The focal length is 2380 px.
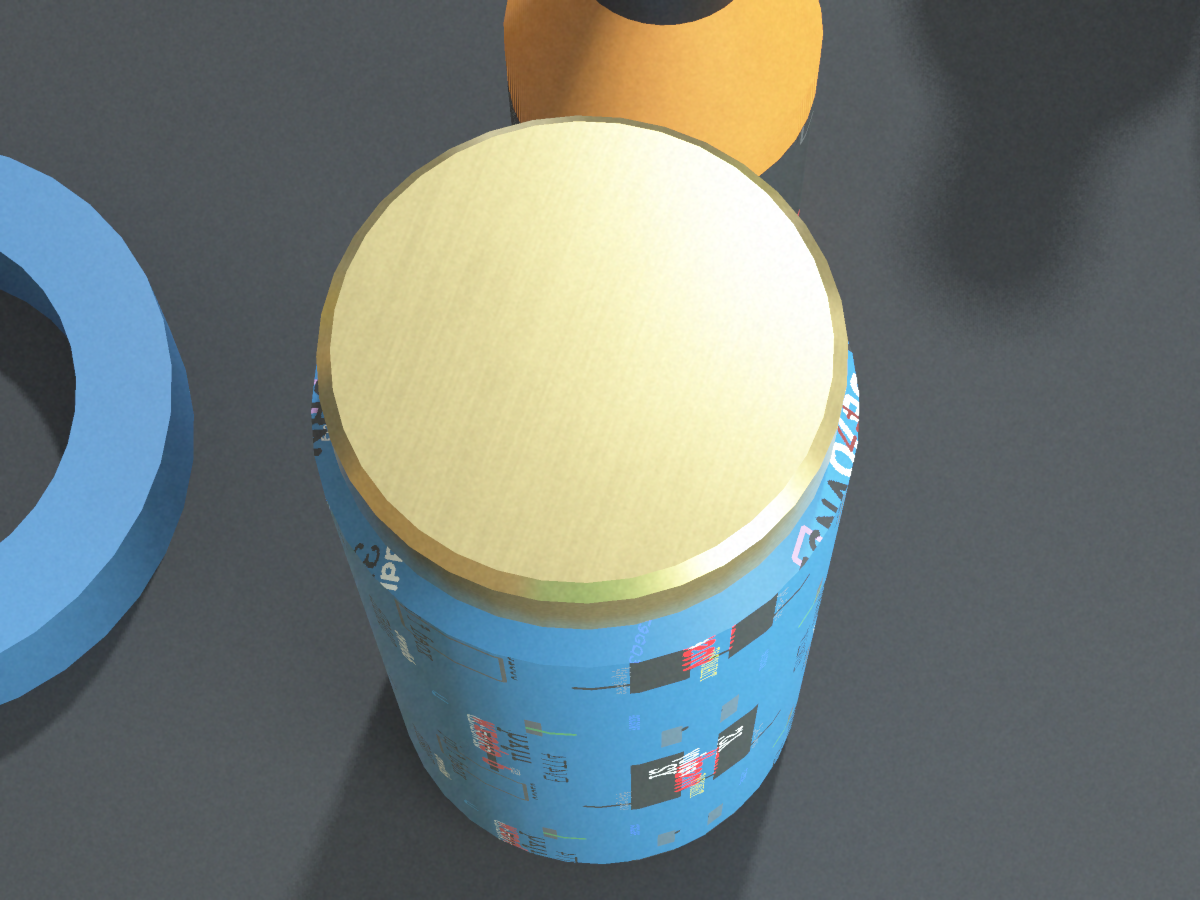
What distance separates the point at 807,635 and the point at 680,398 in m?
0.078

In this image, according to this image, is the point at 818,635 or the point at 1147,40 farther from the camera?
the point at 1147,40

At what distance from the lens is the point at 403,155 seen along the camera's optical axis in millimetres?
486

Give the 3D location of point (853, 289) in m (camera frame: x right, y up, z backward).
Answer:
(0.050, 0.032, -0.474)

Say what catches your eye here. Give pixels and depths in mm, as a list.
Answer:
- jar (588, 474): 298 mm

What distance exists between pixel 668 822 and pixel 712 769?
0.026 metres

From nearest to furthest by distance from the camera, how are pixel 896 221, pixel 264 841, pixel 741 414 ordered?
pixel 741 414, pixel 264 841, pixel 896 221

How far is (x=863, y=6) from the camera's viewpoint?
0.498 m

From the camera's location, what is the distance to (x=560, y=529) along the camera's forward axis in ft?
0.969

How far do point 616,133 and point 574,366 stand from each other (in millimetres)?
34

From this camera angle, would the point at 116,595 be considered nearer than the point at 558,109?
No

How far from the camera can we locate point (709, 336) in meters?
0.305

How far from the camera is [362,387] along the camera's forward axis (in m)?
0.303

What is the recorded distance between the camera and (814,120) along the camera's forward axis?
488 millimetres

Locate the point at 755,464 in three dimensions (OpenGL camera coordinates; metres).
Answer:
(0.019, -0.002, -0.298)

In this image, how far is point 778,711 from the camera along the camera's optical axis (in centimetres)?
38.8

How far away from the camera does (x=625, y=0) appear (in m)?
0.363

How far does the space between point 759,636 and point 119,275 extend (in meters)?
0.178
